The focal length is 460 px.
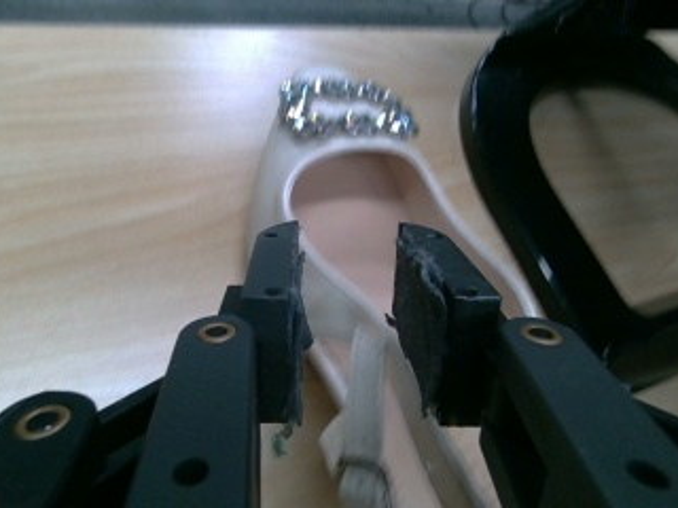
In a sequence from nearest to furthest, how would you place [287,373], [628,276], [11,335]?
[287,373] < [11,335] < [628,276]

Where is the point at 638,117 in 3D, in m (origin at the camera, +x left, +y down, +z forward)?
(-0.212, -0.097, 0.341)

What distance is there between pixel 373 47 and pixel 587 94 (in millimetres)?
161

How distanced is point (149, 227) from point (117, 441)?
0.14 meters

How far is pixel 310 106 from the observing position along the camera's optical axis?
0.21m

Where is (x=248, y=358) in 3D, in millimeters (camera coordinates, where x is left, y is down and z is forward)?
(13, 16, 67)

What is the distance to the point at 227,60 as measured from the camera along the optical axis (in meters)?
0.25

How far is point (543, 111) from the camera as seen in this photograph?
31.0cm

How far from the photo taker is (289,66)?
259mm

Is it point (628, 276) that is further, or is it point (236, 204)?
point (628, 276)

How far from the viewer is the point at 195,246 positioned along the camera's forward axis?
0.19 m

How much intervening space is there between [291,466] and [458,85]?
24.5 cm

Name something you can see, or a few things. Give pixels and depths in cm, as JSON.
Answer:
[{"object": "shoe", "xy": [352, 195], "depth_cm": 22.4}]

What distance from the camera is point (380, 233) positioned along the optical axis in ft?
0.73

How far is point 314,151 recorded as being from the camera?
0.20 metres

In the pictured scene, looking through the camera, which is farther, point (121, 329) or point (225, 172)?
point (225, 172)

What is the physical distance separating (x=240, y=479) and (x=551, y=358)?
0.05m

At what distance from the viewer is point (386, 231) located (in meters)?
0.22
